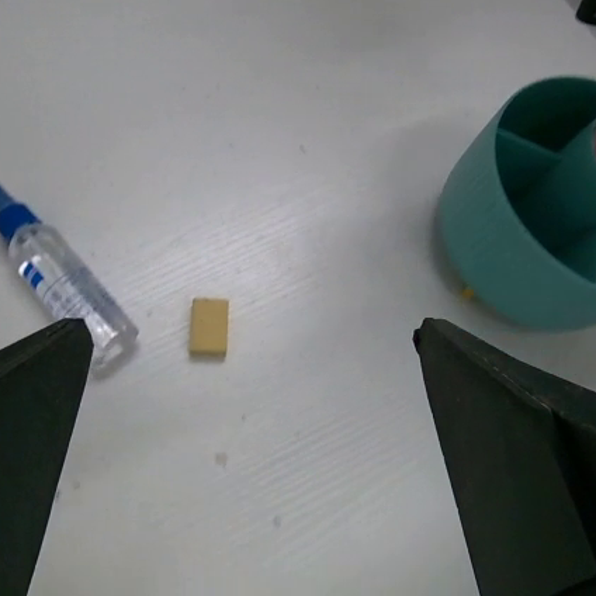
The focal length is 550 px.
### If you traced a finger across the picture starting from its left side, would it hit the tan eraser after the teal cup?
no

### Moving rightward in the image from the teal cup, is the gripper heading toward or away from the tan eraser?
away from

